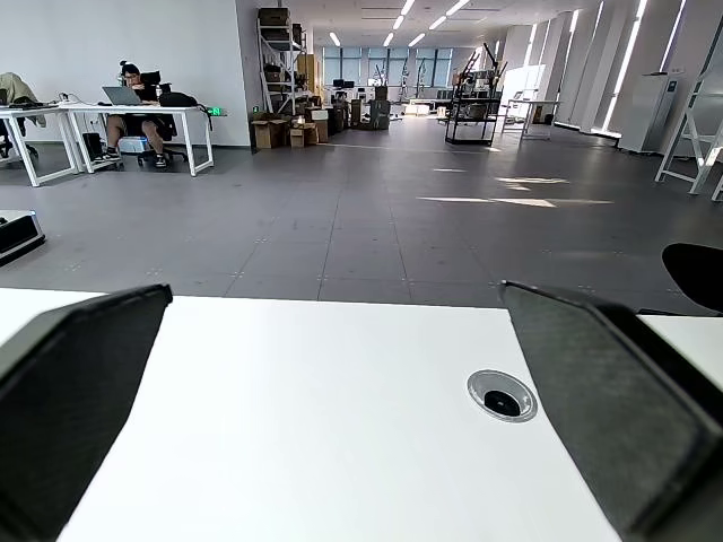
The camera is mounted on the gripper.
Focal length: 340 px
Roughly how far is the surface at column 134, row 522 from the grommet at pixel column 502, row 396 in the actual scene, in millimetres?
About 310 mm, straight-line.

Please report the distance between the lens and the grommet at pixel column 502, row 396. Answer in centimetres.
It's about 33.3 cm away.

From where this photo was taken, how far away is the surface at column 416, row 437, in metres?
About 0.290 m from the camera.

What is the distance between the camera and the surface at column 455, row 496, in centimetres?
Roughly 24.7 cm from the viewpoint.

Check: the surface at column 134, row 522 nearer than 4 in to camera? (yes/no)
no

